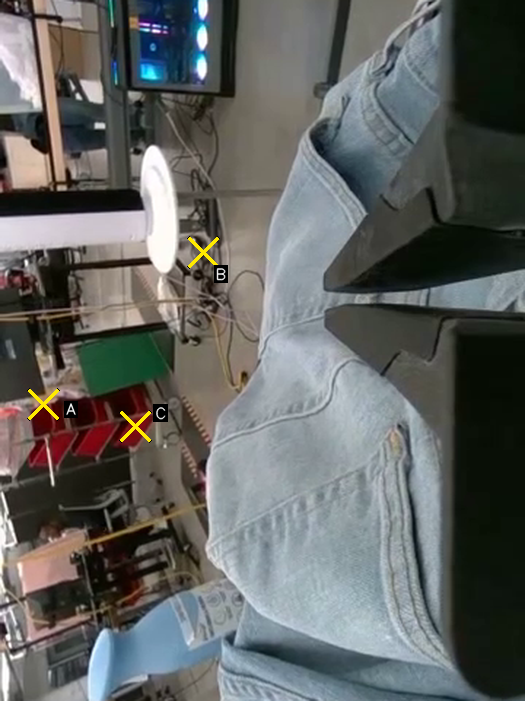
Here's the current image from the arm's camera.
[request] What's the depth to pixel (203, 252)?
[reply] Close to 3.22 meters.
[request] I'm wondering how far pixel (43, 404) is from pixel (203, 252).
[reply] They're about 2.23 meters apart.
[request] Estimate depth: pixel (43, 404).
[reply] Roughly 4.26 meters.
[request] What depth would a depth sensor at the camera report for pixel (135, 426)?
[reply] I'd estimate 4.45 meters.
